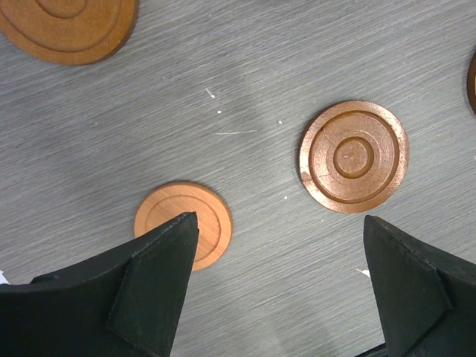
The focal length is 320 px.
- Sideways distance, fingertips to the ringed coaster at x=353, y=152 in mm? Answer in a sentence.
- The lateral offset of the ringed coaster at x=353, y=152 from the gripper fingertips is 69 millimetres to the right.
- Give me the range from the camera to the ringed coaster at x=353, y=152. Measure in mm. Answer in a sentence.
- The camera is separated from the ringed coaster at x=353, y=152 by 309 millimetres.
